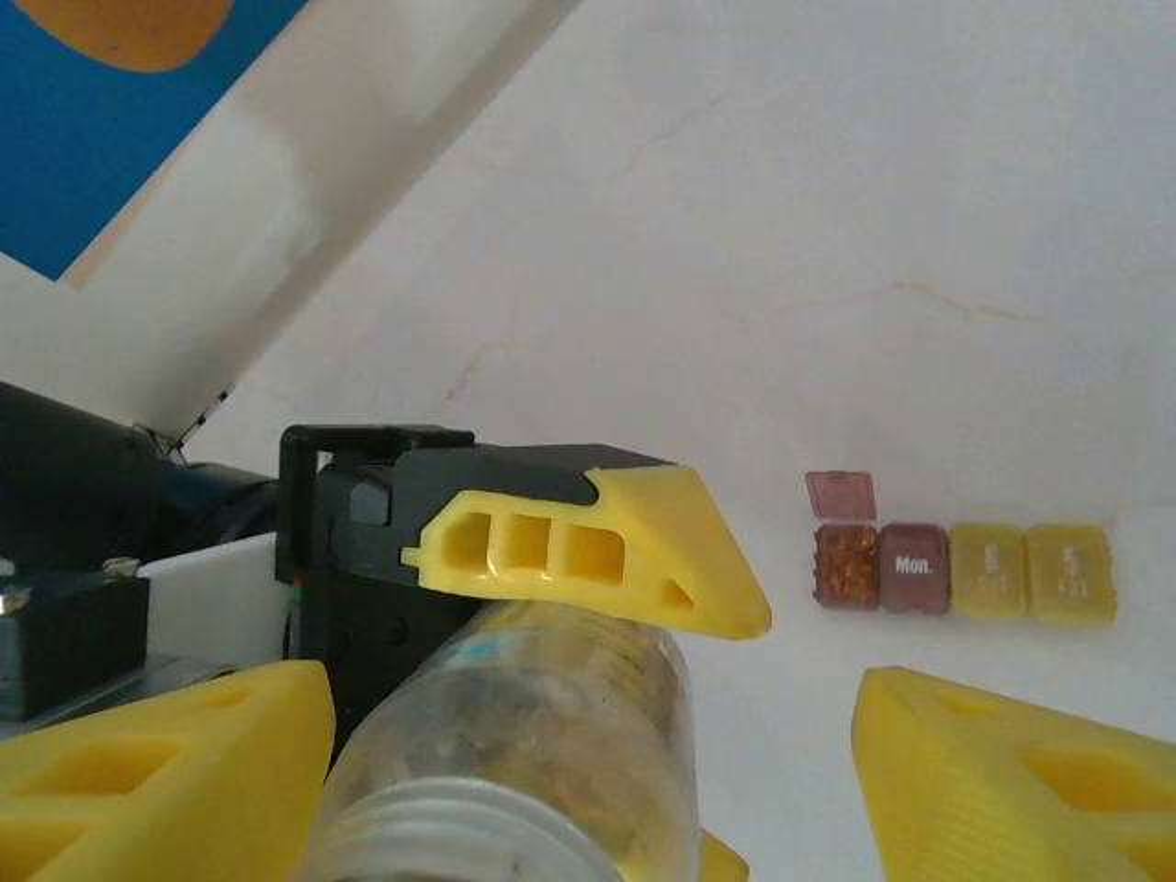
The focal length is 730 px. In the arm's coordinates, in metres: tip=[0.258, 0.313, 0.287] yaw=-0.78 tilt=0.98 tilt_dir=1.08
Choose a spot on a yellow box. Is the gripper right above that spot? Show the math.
Yellow box: pixel (989, 588)
Where the gripper would land: (594, 699)
Offset right in the image ~ 0.074 m
Offset up in the image ~ 0.067 m
Image right, in the arm's axes = (cos(yaw), sin(yaw)) = (cos(-0.78), sin(-0.78)) = (0.711, -0.703)
Image up, in the arm's axes = (-sin(yaw), cos(yaw)) = (0.703, 0.711)
Move = offset right * image right + offset up * image up = 0.074 * (0.711, -0.703) + 0.067 * (0.703, 0.711) = (0.100, -0.004) m
Target = tip + move = (0.258, 0.313) + (0.100, -0.004) = (0.358, 0.309) m
Length of the move = sqrt(0.100**2 + (-0.004)**2) = 0.100 m
Lined up (within 0.02 m)? 0.100 >= 0.02, so no
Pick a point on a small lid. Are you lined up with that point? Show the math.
Small lid: pixel (838, 495)
Where the gripper would land: (594, 699)
Offset right in the image ~ 0.020 m
Offset up in the image ~ 0.110 m
Image right, in the arm's axes = (cos(yaw), sin(yaw)) = (cos(-0.78), sin(-0.78)) = (0.711, -0.703)
Image up, in the arm's axes = (-sin(yaw), cos(yaw)) = (0.703, 0.711)
Move = offset right * image right + offset up * image up = 0.020 * (0.711, -0.703) + 0.110 * (0.703, 0.711) = (0.092, 0.064) m
Target = tip + move = (0.258, 0.313) + (0.092, 0.064) = (0.350, 0.377) m
Length of the move = sqrt(0.092**2 + 0.064**2) = 0.112 m
Lined up (within 0.02 m)? 0.112 >= 0.02, so no
